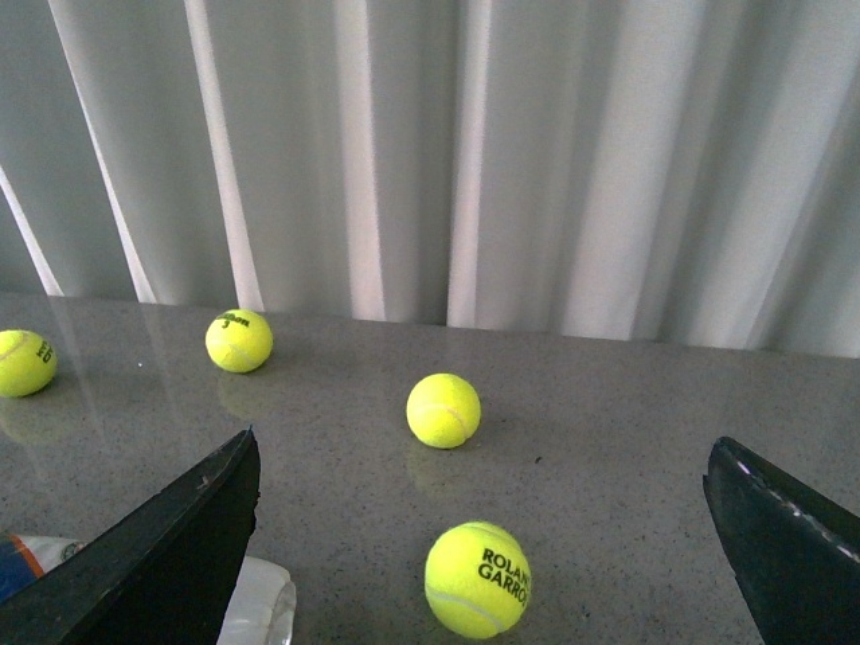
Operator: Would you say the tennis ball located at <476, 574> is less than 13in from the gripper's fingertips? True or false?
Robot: true
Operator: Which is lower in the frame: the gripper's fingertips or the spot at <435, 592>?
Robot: the spot at <435, 592>
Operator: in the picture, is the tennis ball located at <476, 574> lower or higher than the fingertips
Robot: lower
